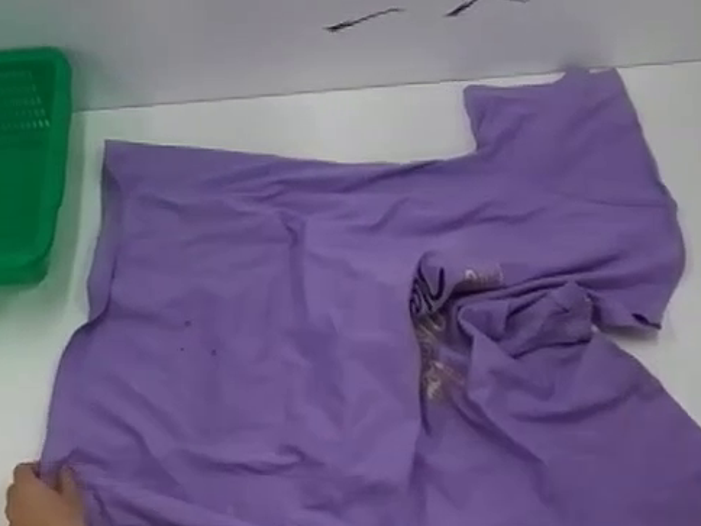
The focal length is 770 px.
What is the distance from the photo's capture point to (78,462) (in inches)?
26.02

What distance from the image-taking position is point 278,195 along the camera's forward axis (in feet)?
2.63

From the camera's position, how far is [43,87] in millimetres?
785

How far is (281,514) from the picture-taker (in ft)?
2.17

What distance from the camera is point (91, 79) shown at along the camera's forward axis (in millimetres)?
811

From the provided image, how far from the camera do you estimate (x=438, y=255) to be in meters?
0.72

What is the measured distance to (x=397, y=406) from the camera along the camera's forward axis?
67.2 centimetres

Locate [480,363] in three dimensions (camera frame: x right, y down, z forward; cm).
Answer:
(10.7, 8.5, 69.2)

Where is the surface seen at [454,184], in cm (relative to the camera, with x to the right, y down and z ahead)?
(10.4, -8.2, 81.9)

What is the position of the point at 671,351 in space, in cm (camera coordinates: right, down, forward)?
(28.2, 7.7, 76.3)

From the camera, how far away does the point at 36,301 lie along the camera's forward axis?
2.451 ft

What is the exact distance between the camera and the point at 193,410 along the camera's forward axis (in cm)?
69.7
